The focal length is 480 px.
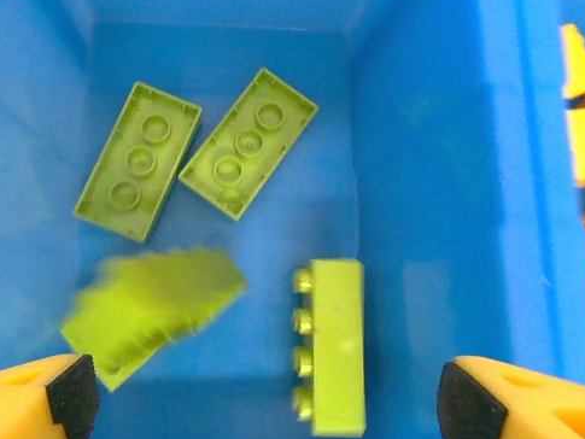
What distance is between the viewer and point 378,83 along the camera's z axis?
194 millimetres

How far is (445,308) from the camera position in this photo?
0.470ft

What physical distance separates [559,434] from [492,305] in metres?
0.059

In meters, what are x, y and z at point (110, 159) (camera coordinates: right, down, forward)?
(-0.078, -0.026, 0.198)

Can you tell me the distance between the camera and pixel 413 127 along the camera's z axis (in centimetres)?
16.3

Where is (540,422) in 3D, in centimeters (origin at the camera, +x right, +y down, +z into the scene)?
(3.4, 2.8, 6.8)

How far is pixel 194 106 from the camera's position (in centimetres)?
20.4

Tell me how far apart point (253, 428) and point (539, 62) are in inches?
6.79

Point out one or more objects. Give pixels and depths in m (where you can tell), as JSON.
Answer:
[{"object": "divider", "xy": [509, 153], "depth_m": 0.120}, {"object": "dropped green lego", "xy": [153, 300]}]

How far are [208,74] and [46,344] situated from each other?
0.136m

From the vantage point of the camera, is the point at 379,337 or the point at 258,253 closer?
the point at 379,337

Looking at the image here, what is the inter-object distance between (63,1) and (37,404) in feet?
0.540

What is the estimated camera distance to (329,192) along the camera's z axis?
223mm

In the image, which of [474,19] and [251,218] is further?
[251,218]

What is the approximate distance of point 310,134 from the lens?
225 mm

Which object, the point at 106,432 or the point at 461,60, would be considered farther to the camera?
the point at 106,432

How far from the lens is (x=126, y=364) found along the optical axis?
16.2cm

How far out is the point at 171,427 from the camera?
7.85 inches
